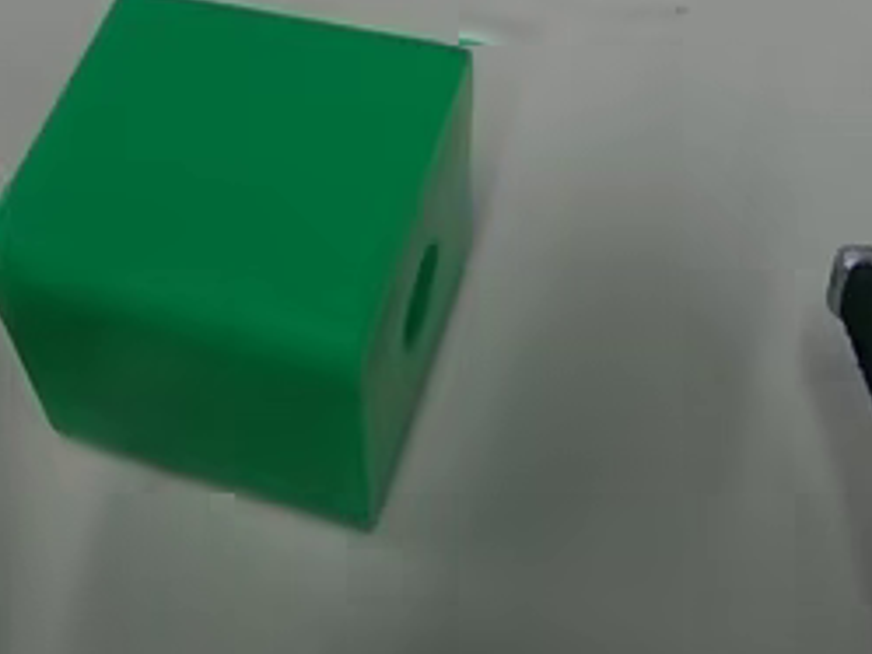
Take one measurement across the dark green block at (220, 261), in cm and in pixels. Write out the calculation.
Actual size ~ 3.8 cm
Edges: (158, 466), (295, 14)
Size in the image = sqrt((295 - 158)**2 + (466 - 14)**2) = 472 px
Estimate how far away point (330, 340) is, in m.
0.090
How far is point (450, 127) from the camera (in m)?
0.101
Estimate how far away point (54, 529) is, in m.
0.112
